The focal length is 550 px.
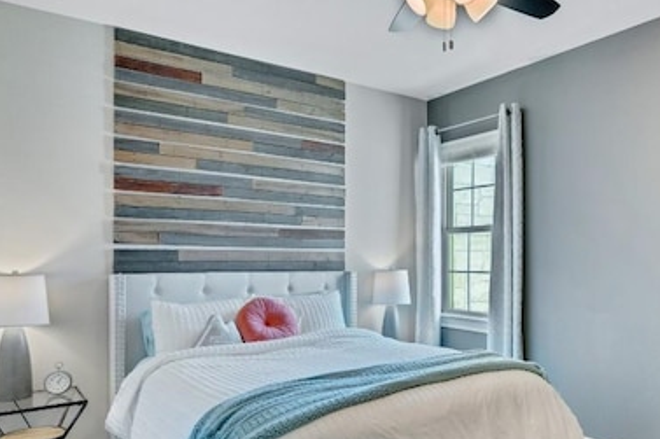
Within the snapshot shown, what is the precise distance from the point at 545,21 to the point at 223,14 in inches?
75.9

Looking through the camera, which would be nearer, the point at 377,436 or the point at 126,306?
the point at 377,436

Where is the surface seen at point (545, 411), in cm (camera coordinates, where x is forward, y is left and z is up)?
(236, -100, -89)

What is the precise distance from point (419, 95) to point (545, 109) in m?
1.36

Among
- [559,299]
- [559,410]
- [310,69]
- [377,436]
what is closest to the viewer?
[377,436]

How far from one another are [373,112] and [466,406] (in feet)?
10.3

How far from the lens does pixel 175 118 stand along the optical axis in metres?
3.93

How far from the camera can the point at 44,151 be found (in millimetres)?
3552

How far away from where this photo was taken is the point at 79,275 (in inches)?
141

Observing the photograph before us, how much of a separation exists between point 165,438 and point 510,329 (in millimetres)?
2502

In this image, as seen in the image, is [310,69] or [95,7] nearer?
[95,7]

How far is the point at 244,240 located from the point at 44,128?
4.48 ft

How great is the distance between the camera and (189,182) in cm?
394

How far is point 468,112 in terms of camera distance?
460 centimetres

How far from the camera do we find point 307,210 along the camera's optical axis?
14.4 ft

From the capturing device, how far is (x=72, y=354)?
3.52 meters

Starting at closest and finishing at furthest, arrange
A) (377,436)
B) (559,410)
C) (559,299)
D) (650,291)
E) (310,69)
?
(377,436)
(559,410)
(650,291)
(559,299)
(310,69)

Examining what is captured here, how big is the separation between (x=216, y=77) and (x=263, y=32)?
1.90 ft

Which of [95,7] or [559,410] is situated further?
[95,7]

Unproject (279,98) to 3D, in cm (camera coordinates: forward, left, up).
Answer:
(433, 36, 90)

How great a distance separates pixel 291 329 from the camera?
141 inches

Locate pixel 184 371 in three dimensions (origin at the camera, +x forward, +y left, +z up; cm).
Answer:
(277, 70, -75)

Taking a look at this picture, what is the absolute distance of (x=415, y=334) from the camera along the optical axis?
4800mm
